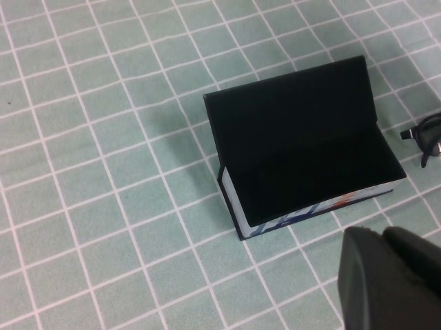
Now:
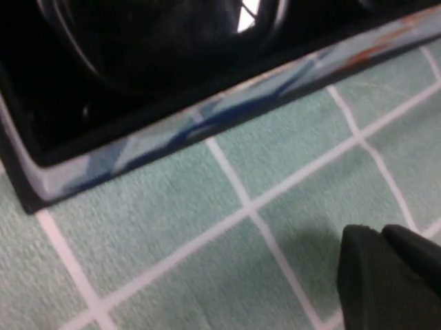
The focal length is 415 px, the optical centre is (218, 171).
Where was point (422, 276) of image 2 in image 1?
on the gripper
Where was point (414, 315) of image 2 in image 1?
on the gripper
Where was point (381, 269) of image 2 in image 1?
on the gripper
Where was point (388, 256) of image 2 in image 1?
on the gripper
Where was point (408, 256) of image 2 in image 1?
on the gripper
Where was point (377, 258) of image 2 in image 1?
on the gripper
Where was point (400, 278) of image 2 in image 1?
on the gripper
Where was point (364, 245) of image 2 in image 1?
on the gripper
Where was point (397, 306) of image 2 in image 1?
on the gripper
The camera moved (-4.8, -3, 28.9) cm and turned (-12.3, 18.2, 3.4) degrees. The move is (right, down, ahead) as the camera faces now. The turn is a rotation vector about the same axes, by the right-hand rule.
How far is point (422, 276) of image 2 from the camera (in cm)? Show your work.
Match in image 1: it moves with the camera, so can't triangulate
Estimated depth: about 8.6 cm
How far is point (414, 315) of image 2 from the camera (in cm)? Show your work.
Match in image 1: it moves with the camera, so can't triangulate
Estimated depth: about 7.2 cm
